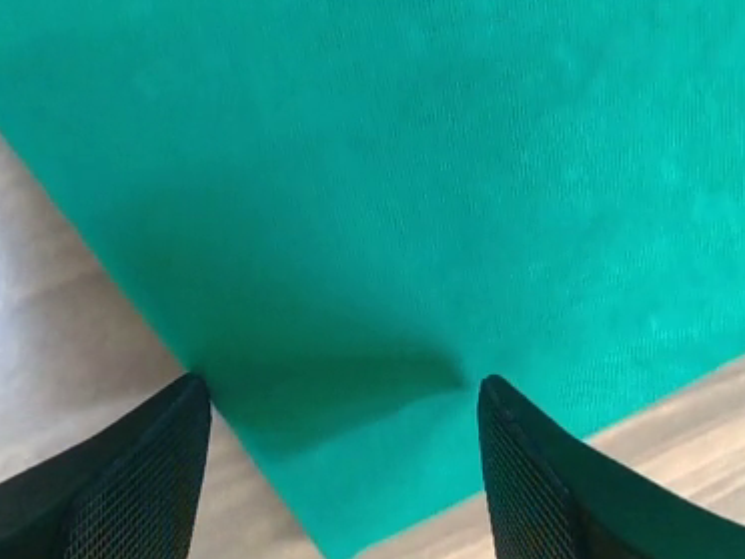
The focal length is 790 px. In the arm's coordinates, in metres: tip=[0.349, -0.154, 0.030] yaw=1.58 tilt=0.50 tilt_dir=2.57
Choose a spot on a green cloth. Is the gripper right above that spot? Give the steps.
Green cloth: pixel (417, 97)
Where the gripper would land: (331, 375)
Gap right in the image ~ 0.015 m
Gap up in the image ~ 0.054 m
Image right, in the arm's axes = (cos(yaw), sin(yaw)) = (cos(1.58), sin(1.58)) = (-0.009, 1.000)
Image up, in the arm's axes = (-sin(yaw), cos(yaw)) = (-1.000, -0.009)
Move = gap right * image right + gap up * image up = 0.015 * (-0.009, 1.000) + 0.054 * (-1.000, -0.009) = (-0.054, 0.015) m
Target = tip + move = (0.349, -0.154) + (-0.054, 0.015) = (0.295, -0.139) m
Length of the move = sqrt((-0.054)**2 + 0.015**2) = 0.056 m
Lined up (within 0.02 m)? 0.056 >= 0.02, so no
